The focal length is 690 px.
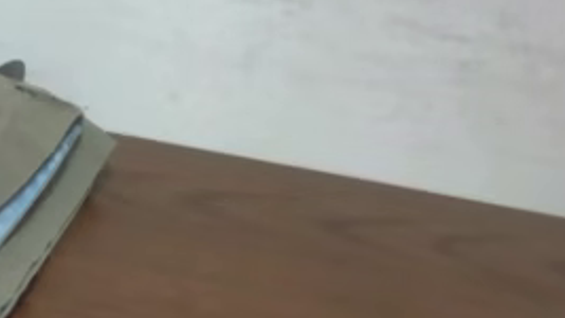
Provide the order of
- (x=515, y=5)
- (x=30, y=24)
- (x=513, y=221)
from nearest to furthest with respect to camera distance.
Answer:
1. (x=30, y=24)
2. (x=515, y=5)
3. (x=513, y=221)

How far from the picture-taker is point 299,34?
584mm

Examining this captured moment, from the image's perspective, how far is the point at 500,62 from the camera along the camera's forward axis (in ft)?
2.029

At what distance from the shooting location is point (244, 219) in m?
0.518

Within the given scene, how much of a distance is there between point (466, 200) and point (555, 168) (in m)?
0.079

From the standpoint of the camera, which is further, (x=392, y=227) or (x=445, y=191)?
(x=445, y=191)

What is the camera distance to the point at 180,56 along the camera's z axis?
576 millimetres

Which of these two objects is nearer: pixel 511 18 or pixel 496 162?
pixel 511 18

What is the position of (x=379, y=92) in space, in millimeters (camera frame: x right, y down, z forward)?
(79, -54, 613)

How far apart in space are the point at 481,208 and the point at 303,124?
0.182 metres

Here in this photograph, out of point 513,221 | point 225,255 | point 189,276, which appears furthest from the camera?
point 513,221

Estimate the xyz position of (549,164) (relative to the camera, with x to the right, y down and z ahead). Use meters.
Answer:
(0.233, 0.008, 0.664)

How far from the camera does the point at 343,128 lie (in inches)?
24.52

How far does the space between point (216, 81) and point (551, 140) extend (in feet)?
0.981

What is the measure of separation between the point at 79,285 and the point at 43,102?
0.138 metres

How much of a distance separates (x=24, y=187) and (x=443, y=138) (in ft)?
1.253

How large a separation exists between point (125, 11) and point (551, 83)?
14.13 inches

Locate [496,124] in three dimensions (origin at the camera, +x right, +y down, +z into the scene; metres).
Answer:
(0.180, -0.027, 0.641)

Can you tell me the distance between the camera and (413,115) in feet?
2.058

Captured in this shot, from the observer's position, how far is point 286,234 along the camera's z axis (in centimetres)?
51.5

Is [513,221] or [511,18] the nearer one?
[511,18]

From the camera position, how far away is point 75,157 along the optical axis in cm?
46.4

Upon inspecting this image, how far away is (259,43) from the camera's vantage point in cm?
58.1
